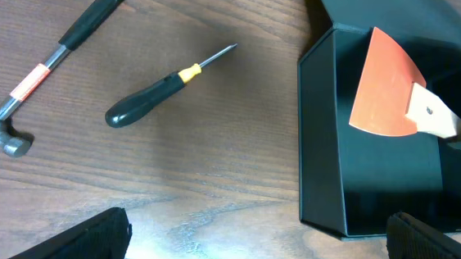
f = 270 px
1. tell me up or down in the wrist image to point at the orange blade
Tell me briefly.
Going by the hand-eye camera, the hand must shift toward the orange blade up.
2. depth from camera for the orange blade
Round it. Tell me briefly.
Measured from the camera, the orange blade is 23 centimetres away.
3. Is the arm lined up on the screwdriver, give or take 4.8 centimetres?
No.
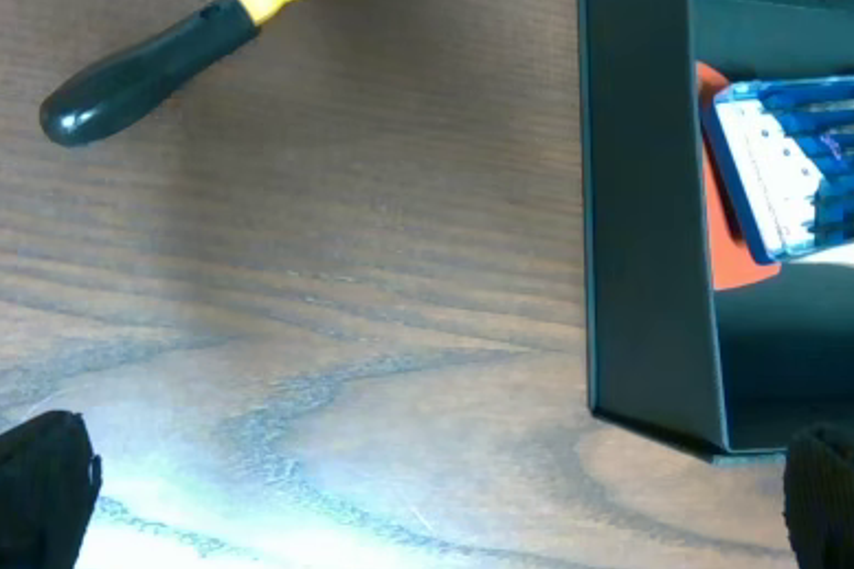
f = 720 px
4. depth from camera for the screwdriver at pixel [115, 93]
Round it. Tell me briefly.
Measured from the camera, the screwdriver at pixel [115, 93] is 23 centimetres away.
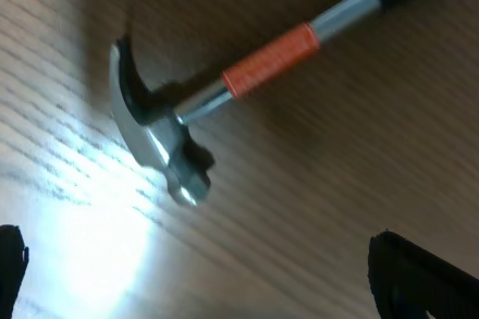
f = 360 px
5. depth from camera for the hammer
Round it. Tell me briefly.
Measured from the camera, the hammer is 13 centimetres away.
